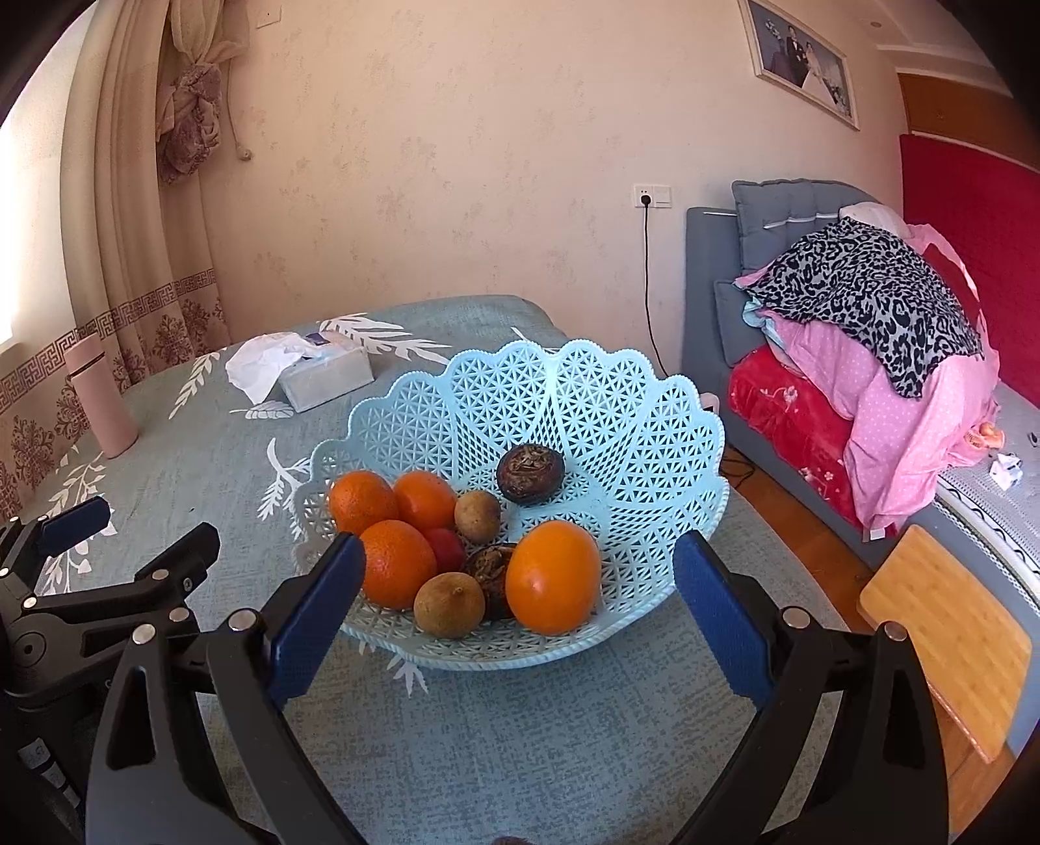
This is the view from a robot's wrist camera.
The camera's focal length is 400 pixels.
Judging by the image, how wide do you think the dark brown fruit at (528, 473) is, in metres? Number only. 0.038
How far is it from the dark brown fruit at (528, 473) over to the light blue lattice basket at (637, 441), in metres? Number only. 0.067
Between the light blue lattice basket and the small tan fruit at (449, 602), which is further from where the shot was taken? light blue lattice basket
What is the distance between the camera and the dark brown fruit at (528, 473), in metres? Number only. 0.219
